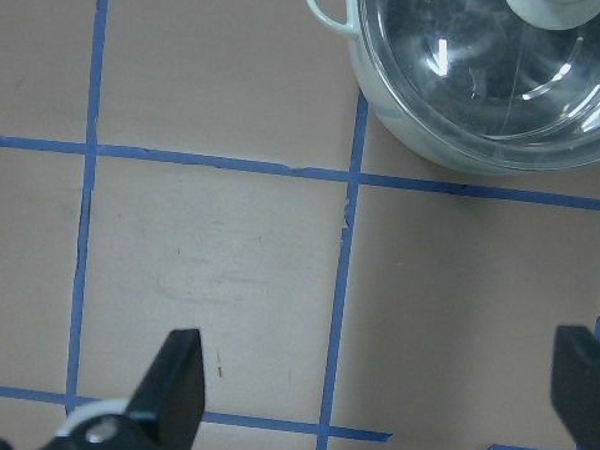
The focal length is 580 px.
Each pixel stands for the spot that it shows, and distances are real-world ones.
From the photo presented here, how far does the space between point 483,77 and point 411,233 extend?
0.173 meters

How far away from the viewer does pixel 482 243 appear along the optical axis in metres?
0.517

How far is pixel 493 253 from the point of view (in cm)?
51.8

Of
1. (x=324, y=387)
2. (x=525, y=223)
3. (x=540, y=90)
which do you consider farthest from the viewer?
(x=324, y=387)

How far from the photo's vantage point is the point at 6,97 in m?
0.534

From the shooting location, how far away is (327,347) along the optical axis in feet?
1.773

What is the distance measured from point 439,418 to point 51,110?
45.0 centimetres

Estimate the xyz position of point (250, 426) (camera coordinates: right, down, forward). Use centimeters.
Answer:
(-4.6, 18.8, 55.6)

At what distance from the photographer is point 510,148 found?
37.5cm

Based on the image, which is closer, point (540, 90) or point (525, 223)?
point (540, 90)

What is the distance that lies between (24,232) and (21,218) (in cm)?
1.3

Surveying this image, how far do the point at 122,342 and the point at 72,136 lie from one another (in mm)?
193

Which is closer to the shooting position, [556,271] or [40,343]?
[556,271]

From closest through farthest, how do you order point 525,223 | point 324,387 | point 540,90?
point 540,90
point 525,223
point 324,387

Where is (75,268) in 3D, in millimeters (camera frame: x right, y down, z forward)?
(-205, 40, 550)

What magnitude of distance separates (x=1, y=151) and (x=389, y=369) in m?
0.404

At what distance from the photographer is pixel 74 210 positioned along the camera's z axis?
21.35 inches

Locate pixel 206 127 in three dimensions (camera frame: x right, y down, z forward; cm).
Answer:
(-8.3, -8.7, 52.4)

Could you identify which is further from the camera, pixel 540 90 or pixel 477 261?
pixel 477 261

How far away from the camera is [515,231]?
1.685 ft

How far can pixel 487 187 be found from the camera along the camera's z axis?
1.677 ft

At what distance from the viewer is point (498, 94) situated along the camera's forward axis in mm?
392

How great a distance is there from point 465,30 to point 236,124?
223mm
